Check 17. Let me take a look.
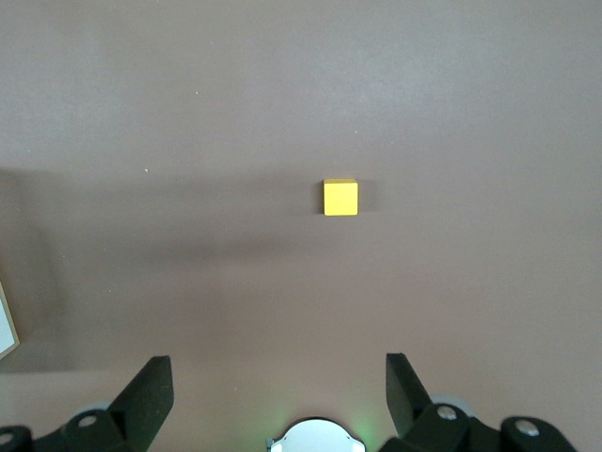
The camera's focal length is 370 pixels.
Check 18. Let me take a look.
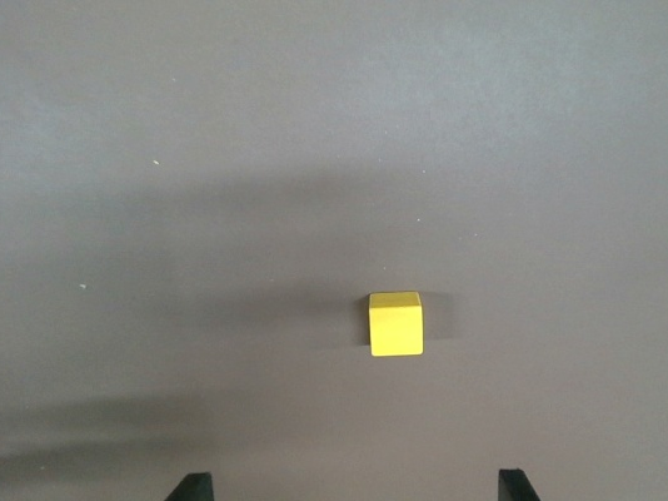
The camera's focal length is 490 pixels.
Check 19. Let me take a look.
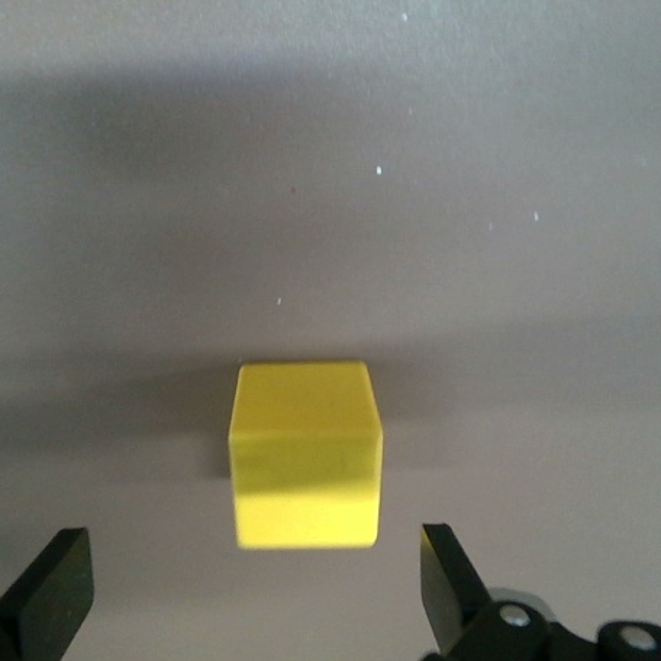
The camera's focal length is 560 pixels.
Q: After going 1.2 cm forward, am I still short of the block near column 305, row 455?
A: yep
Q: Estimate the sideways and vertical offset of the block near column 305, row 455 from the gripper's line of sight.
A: 1.5 cm right and 1.7 cm up should do it.
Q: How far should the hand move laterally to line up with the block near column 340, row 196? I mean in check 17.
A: Roughly 7.2 cm right for the block near column 340, row 196.
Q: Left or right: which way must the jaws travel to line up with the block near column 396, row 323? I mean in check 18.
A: Confirmed: right.
